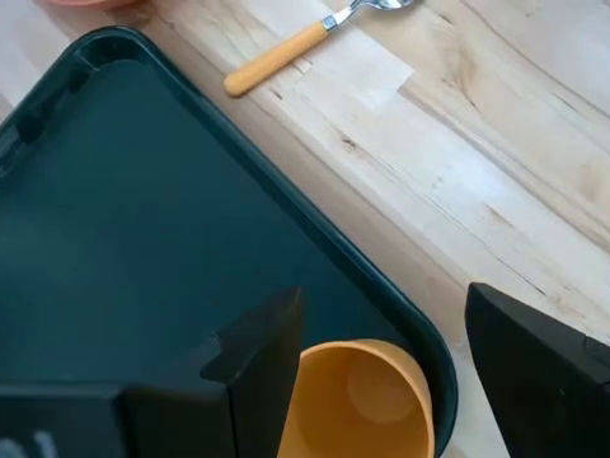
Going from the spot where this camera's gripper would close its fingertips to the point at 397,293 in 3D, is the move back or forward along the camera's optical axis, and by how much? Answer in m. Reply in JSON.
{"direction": "forward", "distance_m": 0.160}

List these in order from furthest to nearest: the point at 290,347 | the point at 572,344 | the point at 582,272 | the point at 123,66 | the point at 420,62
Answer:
the point at 123,66 > the point at 420,62 > the point at 582,272 > the point at 290,347 > the point at 572,344

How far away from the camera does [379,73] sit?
315 millimetres

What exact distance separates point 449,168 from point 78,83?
0.353 meters

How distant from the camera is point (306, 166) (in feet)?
1.060

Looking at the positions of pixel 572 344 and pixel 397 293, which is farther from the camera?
pixel 397 293

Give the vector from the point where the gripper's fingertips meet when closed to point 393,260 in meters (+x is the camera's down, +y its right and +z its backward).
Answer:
(0.003, 0.042, -0.182)

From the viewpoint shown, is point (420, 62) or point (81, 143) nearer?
point (420, 62)

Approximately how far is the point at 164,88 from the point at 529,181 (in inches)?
12.29

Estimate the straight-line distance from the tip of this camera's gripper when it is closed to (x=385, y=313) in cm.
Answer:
18.3

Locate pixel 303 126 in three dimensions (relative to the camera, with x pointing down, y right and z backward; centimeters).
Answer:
(-8.1, -0.1, -32.9)

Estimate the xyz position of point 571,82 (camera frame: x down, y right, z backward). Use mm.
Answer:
(-101, 183, -266)

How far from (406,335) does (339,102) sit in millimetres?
182

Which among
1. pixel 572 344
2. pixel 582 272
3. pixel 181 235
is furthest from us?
pixel 181 235

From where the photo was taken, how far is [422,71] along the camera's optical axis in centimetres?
30.4

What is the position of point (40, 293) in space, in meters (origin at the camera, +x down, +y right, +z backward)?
(0.058, -0.235, -0.390)

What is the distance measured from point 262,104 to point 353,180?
10.3 centimetres

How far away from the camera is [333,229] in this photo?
0.289 meters

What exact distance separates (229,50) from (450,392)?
32.1 centimetres

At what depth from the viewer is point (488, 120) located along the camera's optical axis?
282 millimetres

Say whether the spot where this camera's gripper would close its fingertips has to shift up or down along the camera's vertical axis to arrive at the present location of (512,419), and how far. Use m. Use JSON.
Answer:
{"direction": "down", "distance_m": 0.019}

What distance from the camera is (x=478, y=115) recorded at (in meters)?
0.285

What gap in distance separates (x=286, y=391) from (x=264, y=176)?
0.809ft

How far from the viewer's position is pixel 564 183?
259 mm

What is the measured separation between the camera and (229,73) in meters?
0.361

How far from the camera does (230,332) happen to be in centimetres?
7.8

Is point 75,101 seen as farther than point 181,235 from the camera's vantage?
Yes
